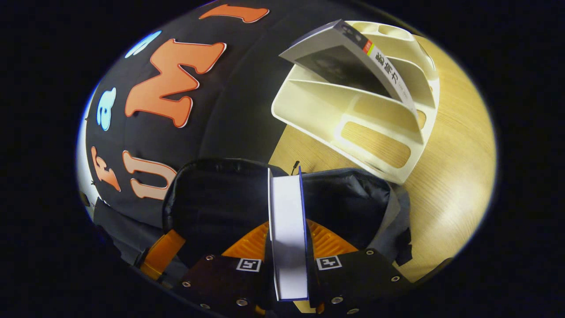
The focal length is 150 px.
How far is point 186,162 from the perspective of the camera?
1.509ft

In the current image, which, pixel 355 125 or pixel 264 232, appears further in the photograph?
pixel 355 125

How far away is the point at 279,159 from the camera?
22.04 inches

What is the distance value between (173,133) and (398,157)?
24.72 inches

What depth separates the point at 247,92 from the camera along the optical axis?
417 millimetres

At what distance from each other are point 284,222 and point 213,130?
17.61 inches

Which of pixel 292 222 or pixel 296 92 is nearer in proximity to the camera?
pixel 292 222

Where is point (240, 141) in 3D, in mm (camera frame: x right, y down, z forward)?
(-162, -94, 518)

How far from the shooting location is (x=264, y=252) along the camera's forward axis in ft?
0.274

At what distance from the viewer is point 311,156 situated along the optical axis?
39.5cm

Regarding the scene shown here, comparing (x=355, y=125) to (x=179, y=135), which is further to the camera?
(x=179, y=135)

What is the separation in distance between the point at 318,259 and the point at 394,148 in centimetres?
25.1

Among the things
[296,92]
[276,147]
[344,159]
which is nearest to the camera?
[296,92]

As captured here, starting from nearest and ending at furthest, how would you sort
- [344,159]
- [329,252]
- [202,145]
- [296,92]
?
[329,252] → [296,92] → [344,159] → [202,145]

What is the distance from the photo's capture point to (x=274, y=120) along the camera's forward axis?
527 millimetres

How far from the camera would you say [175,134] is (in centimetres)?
38.0

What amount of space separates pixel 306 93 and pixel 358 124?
13.9 cm

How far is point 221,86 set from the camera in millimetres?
365

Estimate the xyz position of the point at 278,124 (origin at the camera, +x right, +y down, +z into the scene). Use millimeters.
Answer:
(-18, -172, 547)

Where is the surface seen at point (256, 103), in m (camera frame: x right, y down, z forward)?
(-0.094, -0.238, 0.456)

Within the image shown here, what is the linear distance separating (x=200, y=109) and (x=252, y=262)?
1.593 ft

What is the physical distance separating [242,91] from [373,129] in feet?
1.355

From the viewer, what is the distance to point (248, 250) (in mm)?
85
